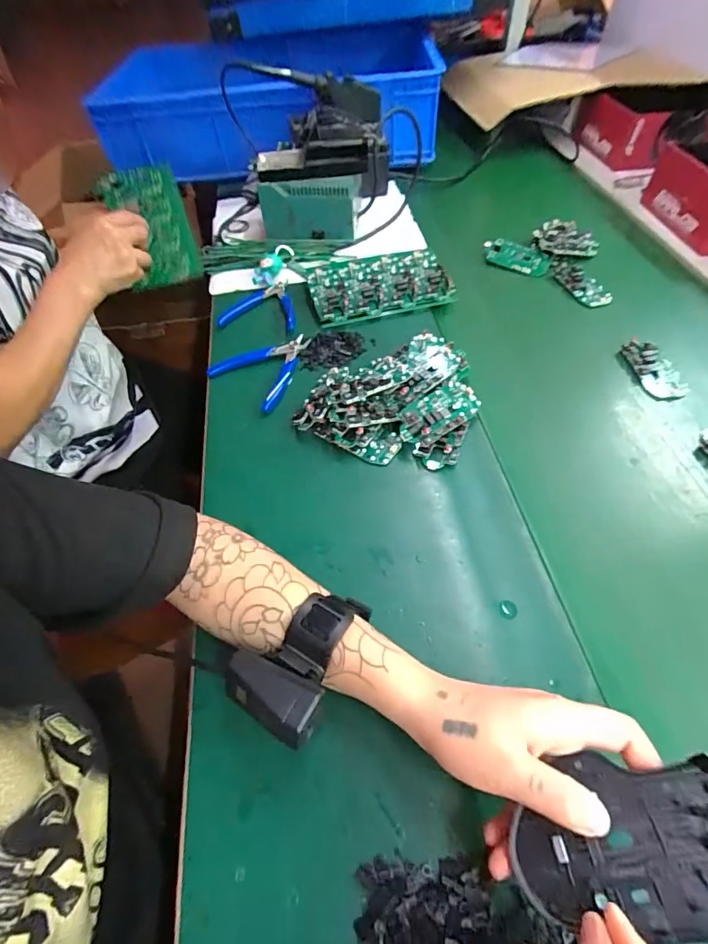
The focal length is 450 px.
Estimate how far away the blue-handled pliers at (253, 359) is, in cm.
54.3
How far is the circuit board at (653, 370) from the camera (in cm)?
52.6
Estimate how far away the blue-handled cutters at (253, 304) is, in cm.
61.8
